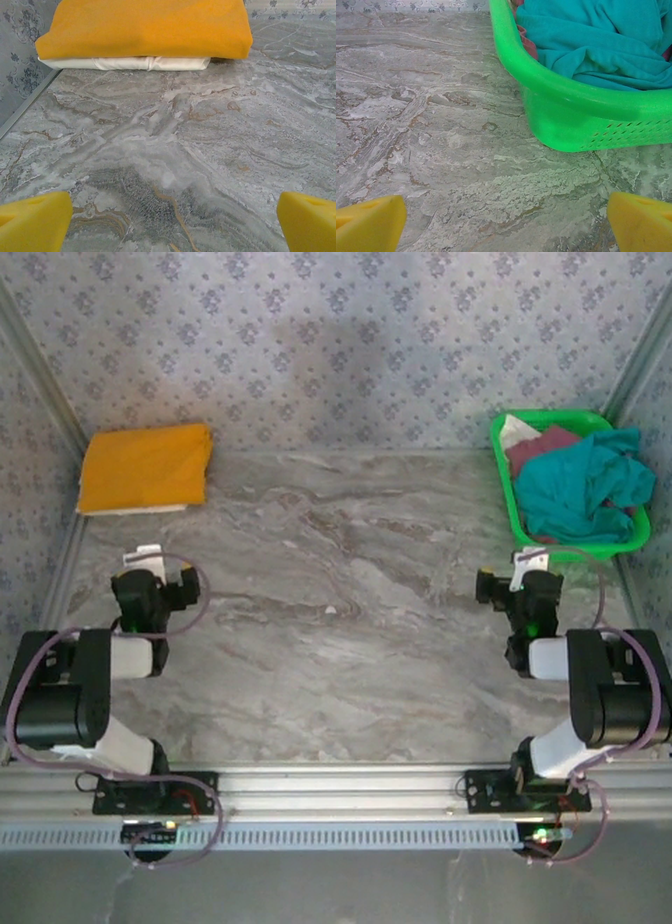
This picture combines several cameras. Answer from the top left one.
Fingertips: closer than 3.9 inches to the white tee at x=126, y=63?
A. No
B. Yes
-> A
